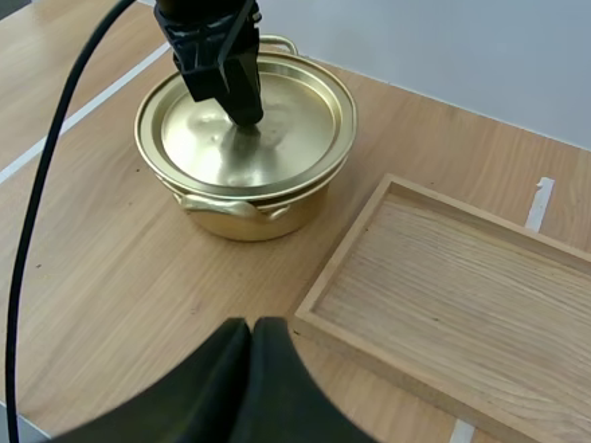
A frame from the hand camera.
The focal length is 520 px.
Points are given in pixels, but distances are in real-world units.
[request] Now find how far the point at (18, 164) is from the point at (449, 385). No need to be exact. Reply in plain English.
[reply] The 3D distance between the point at (449, 385) and the point at (18, 164) comes to 0.43 m.
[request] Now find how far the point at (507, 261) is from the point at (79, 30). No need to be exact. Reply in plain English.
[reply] The 3D distance between the point at (79, 30) and the point at (507, 261) comes to 0.56 m.
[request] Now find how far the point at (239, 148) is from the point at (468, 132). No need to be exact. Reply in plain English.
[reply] The 3D distance between the point at (468, 132) and the point at (239, 148) comes to 0.25 m.
